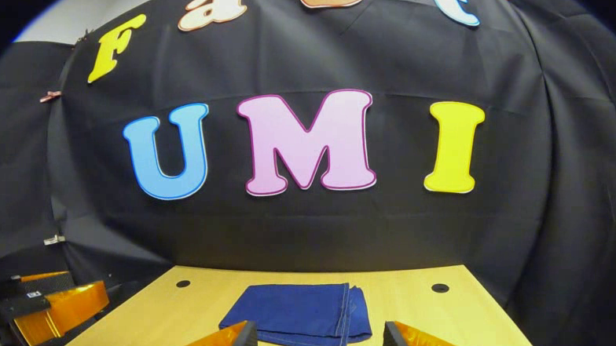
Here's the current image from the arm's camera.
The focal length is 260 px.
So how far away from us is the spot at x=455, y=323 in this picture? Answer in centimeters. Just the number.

42.2

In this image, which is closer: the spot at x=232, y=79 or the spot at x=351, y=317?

spot at x=351, y=317

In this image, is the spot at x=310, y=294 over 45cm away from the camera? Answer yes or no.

Yes.

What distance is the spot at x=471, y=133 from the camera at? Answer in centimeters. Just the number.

63.7

